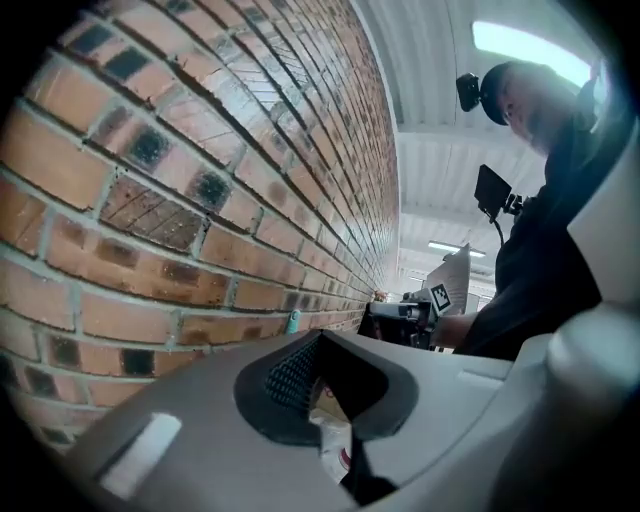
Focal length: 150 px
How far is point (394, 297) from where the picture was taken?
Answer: 1.87 m.
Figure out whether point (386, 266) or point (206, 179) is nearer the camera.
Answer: Point (206, 179).
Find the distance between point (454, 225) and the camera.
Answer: 2.38 m.
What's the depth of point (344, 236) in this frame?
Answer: 0.52 m.
